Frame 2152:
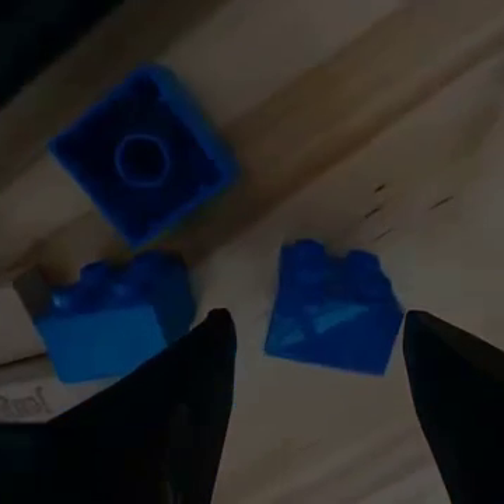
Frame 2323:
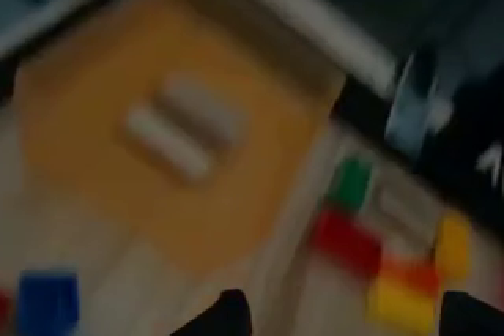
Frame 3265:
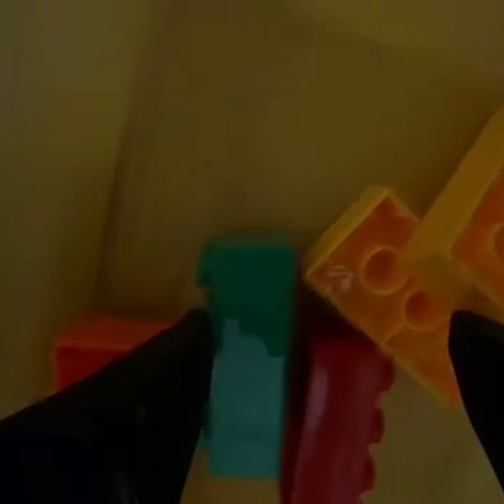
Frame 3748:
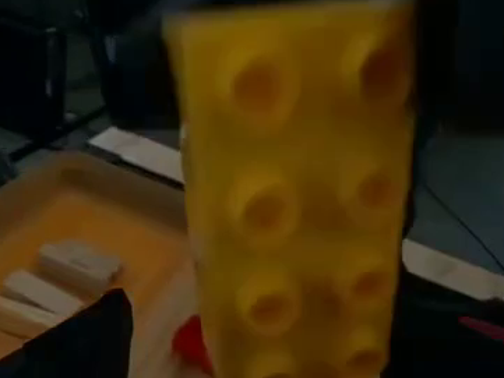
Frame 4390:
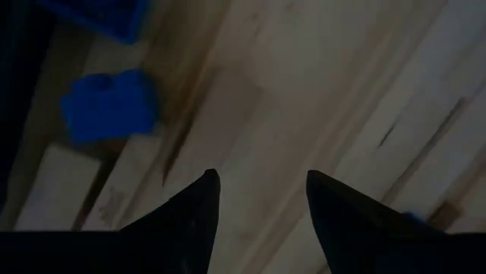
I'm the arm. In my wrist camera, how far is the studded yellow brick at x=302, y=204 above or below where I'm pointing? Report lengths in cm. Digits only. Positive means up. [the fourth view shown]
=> 3.7
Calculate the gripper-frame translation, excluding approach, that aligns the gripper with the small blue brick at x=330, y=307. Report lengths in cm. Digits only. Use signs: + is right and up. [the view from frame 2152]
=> [0.1, 0.6]
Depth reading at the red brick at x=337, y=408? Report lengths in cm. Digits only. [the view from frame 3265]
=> 12.1
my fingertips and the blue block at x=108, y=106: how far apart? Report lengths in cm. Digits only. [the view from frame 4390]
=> 7.3
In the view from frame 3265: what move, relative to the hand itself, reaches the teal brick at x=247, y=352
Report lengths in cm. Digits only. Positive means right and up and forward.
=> [-2.2, -0.5, 0.0]
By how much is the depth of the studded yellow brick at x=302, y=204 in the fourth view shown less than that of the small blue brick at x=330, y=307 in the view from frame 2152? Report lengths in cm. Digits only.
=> 4.2
